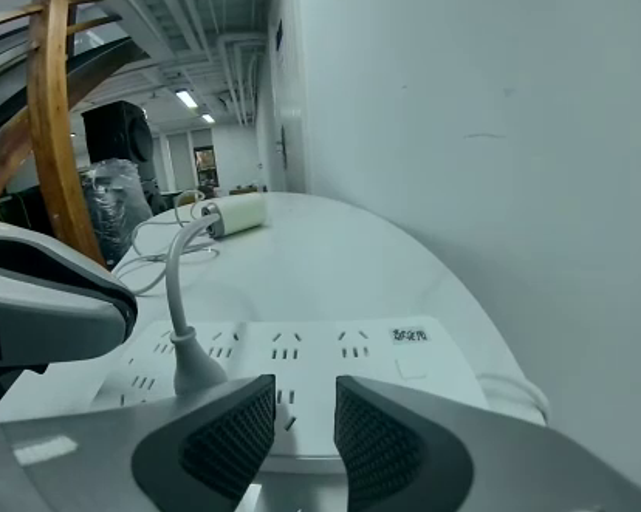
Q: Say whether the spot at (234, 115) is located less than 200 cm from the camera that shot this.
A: nope
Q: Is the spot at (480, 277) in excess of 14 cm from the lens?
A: yep
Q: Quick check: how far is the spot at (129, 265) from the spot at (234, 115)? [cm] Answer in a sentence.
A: From the spot at (129, 265) to the spot at (234, 115) it is 399.0 cm.
